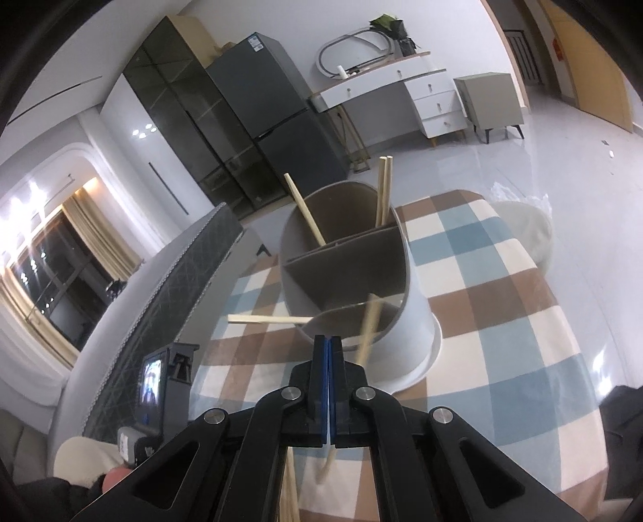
What depth would a depth sensor at the camera report for point [503, 312]?
1: 0.064 metres
2: 0.221 metres
3: 0.119 metres
4: 0.035 metres
Answer: 2
Say the depth of point [367, 275].
1: 0.205 metres
2: 0.102 metres
Answer: 1
Checking: how far is point [160, 408] from my camera right now?
1: 0.143 metres
2: 0.079 metres
3: 0.258 metres
Answer: 1
Tell me the distance from the viewpoint to point [376, 139].
1: 1.950 metres
2: 2.742 metres
Answer: 1
Of point [494, 298] and point [470, 125], which has the smaller depth?
1: point [494, 298]
2: point [470, 125]
Answer: 1
distance camera point [437, 375]
1: 0.218 metres
2: 0.066 metres
3: 0.120 metres
4: 0.036 metres
Answer: 1
Not the pixel distance, the real one: how far is point [494, 298] from point [437, 375]?
1: 0.181 metres
2: 0.465 metres
3: 0.290 metres
4: 0.112 metres
Answer: 4
how far apart point [367, 275] and point [503, 312]
1: 0.117 metres
2: 0.165 metres
3: 0.083 metres
Answer: 2
